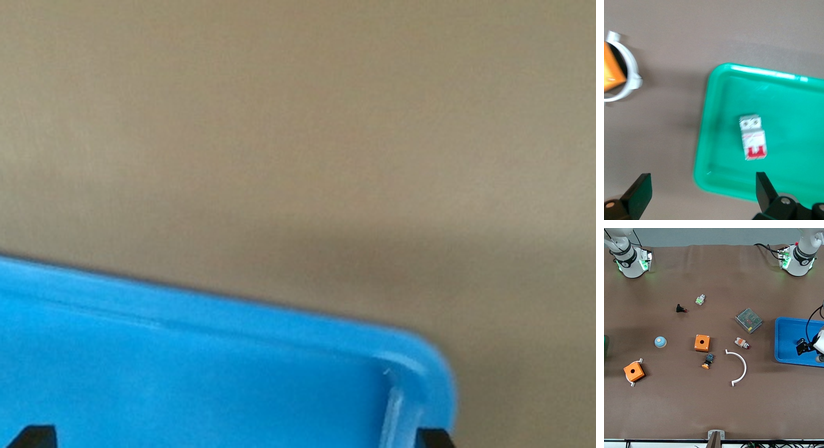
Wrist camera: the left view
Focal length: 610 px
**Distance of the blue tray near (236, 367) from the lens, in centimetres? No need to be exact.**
~32 centimetres

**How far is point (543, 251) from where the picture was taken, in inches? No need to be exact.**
~13 inches

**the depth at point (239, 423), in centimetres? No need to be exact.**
~32 centimetres

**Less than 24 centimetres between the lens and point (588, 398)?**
nope

